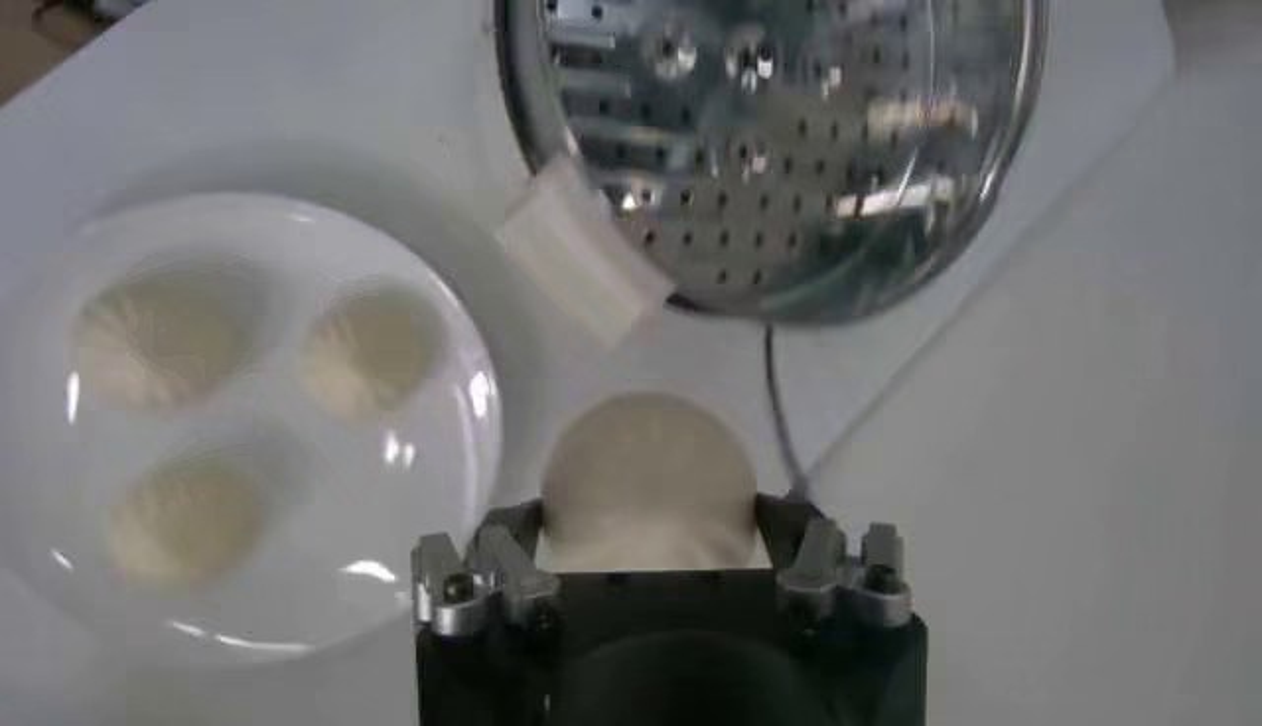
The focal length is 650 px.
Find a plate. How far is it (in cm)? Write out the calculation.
Position in the image: (375, 480)
Edge pixels: (251, 196), (251, 661)
Size in the image = 661 - 196 = 465 px
Real size: about 32.9 cm
Depth = focal length * real size / size in the image = 650 * 32.9 / 465 = 46.0 cm
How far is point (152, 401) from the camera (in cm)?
41.9
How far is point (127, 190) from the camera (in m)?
0.401
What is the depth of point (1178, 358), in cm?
81.7
